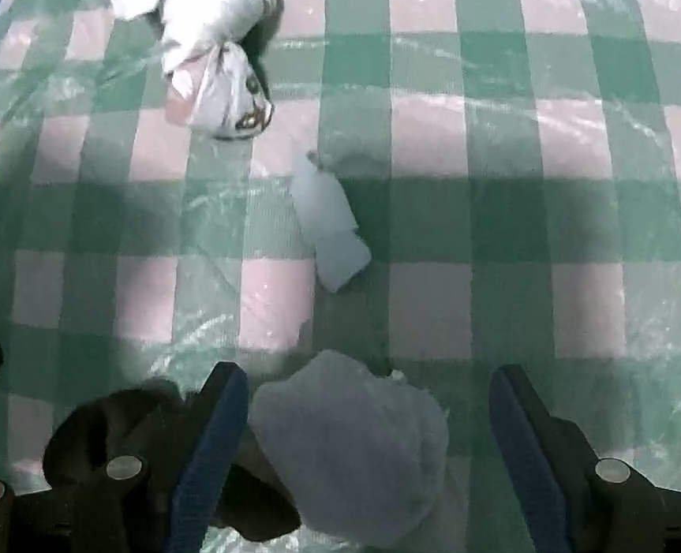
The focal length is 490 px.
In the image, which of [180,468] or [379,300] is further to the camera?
[379,300]

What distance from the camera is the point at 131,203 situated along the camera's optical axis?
0.201 meters

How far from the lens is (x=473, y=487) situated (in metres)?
0.152

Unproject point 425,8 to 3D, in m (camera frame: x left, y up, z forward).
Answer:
(-0.037, 0.119, 0.191)

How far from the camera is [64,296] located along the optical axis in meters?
0.197

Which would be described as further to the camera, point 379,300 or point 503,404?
point 379,300

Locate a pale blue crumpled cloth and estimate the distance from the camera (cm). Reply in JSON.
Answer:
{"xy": [360, 453], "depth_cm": 12.9}

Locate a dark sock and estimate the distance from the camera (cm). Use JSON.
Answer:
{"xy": [119, 429], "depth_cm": 14.9}

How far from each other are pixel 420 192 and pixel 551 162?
0.054 meters

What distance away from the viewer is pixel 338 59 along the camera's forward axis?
19.7 centimetres

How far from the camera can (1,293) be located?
0.198 metres

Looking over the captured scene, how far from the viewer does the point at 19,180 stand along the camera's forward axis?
205 mm

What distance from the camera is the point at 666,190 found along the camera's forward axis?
6.37 inches

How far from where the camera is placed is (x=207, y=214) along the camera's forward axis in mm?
196

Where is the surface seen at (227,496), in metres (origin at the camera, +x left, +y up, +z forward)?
(0.035, -0.067, 0.136)

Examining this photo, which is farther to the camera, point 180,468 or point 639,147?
point 639,147

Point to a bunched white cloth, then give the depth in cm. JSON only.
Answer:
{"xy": [202, 15], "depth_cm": 16.3}

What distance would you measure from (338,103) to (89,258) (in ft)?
0.425

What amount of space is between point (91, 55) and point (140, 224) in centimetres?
10.3

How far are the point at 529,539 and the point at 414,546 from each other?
39 millimetres
